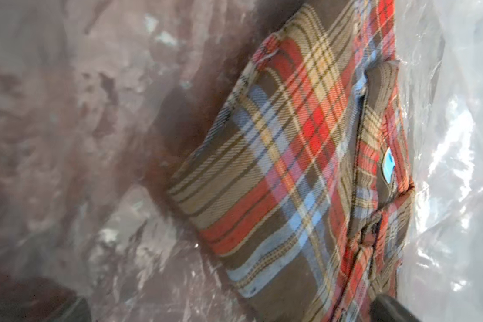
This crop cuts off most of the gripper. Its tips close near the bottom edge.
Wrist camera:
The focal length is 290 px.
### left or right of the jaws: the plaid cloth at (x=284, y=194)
Right

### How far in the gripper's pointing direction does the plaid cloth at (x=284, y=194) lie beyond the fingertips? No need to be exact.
Approximately 5 cm

